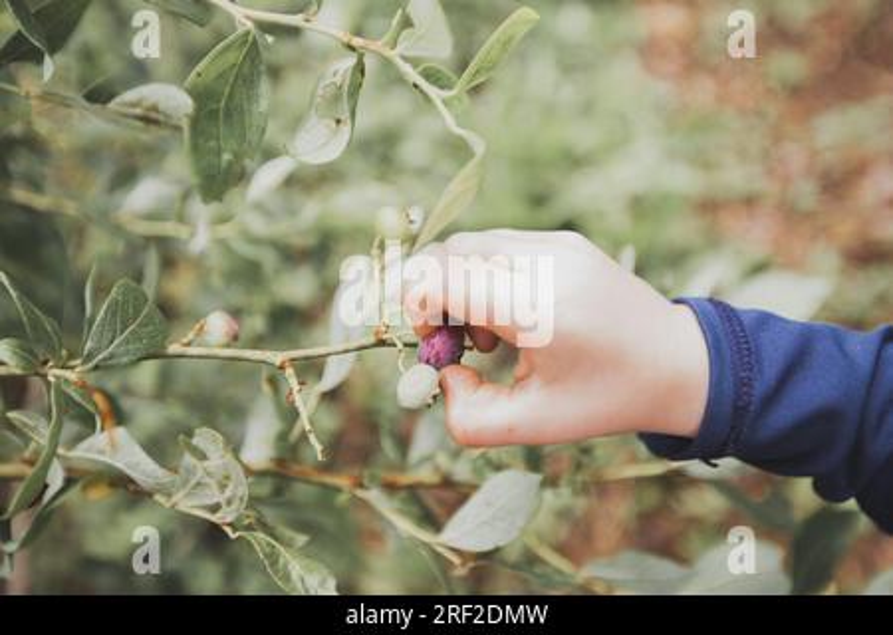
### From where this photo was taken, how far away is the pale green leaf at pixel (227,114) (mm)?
542 millimeters or so.

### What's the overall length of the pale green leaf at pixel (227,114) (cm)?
Somewhere around 5.1 centimeters.

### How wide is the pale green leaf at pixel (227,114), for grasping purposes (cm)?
Roughly 2.1 centimeters.

